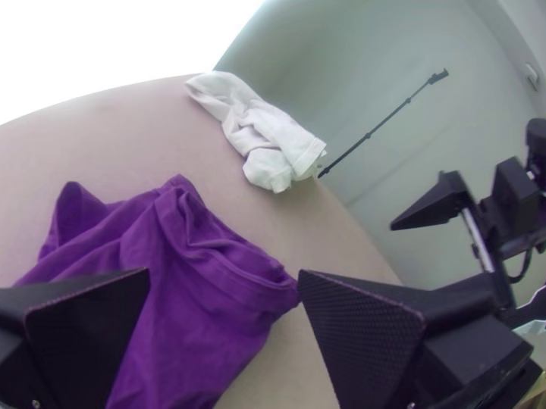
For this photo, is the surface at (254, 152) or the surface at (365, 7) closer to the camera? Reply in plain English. Of the surface at (254, 152) and the surface at (365, 7), the one in front from the camera's view is the surface at (254, 152).
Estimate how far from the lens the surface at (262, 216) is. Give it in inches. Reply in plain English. The distance between the lens and the surface at (262, 216) is 14.4 in.
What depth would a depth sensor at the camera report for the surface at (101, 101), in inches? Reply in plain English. Looking through the camera, the surface at (101, 101) is about 11.0 in away.
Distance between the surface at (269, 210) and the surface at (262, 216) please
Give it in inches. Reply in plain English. The segment joining the surface at (269, 210) and the surface at (262, 216) has a length of 0.9 in.
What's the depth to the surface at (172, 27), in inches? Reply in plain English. Measured from the camera, the surface at (172, 27) is 18.9 in away.
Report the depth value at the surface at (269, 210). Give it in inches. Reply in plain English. From the lens, the surface at (269, 210) is about 15.1 in away.
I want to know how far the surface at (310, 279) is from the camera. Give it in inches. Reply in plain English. From where the picture was taken, the surface at (310, 279) is about 4.0 in away.
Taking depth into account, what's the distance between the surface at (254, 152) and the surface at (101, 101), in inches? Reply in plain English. From the surface at (254, 152) to the surface at (101, 101) it is 9.1 in.
